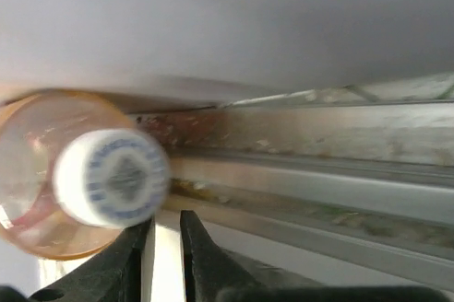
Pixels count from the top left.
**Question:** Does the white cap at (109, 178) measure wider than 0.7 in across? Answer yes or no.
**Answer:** yes

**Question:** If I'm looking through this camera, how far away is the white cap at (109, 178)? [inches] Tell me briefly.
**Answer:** I'd say 4.8 in.

